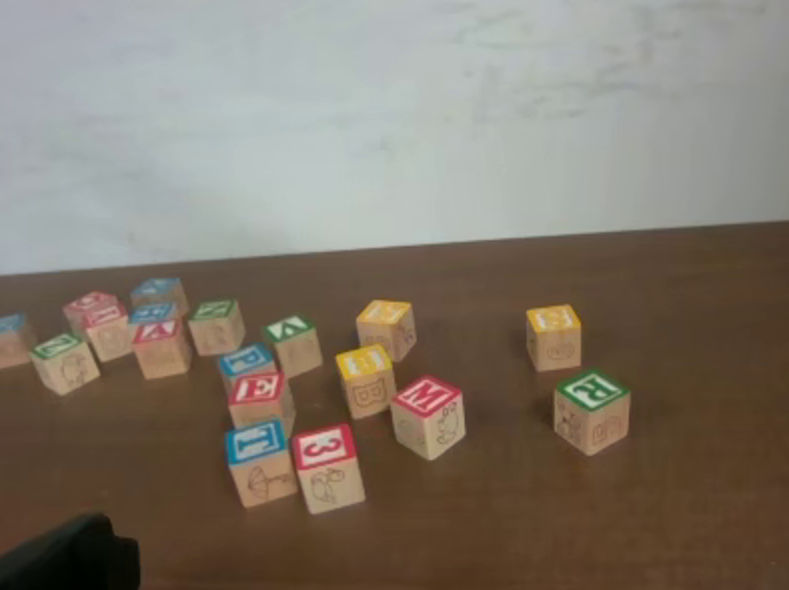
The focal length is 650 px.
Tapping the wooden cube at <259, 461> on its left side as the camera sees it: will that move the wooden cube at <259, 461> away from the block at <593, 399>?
no
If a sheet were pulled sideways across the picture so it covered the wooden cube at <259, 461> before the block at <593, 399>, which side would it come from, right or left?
left
